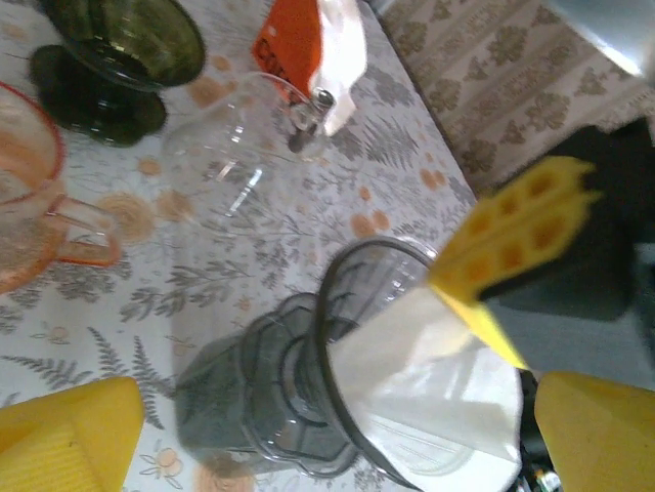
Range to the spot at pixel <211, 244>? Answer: It's about 32.9 cm away.
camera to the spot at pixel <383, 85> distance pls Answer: 67.3 cm, roughly.
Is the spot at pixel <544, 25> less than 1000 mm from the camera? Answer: yep
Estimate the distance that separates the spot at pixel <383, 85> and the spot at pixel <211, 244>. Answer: 47.6 cm
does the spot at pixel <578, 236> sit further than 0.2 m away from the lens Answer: nope
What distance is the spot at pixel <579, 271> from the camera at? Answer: Roughly 8.7 cm.
